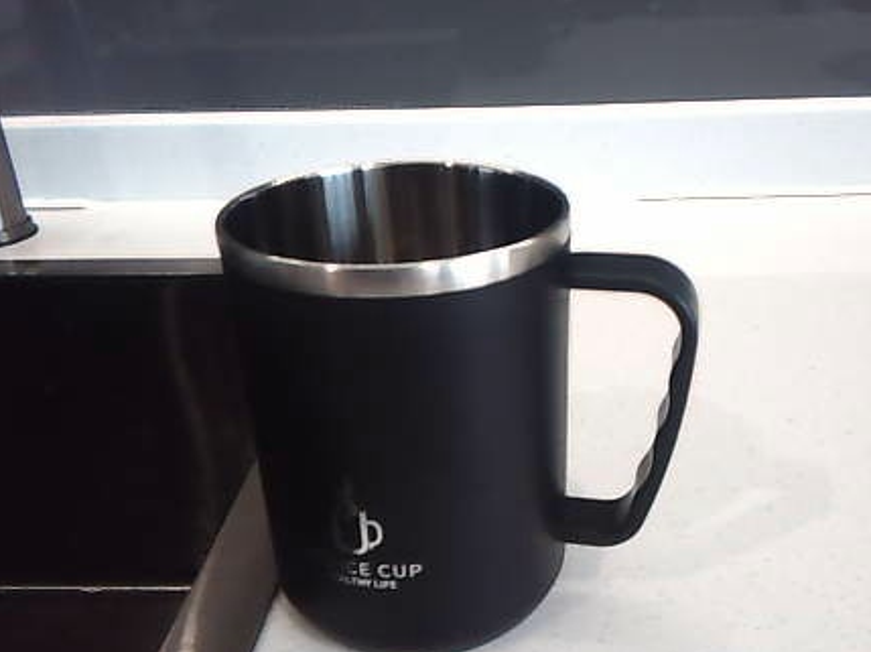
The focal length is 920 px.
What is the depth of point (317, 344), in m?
0.188
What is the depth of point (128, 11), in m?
0.560
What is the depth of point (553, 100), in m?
0.578
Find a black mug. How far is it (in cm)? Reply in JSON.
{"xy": [398, 291], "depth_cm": 18.2}
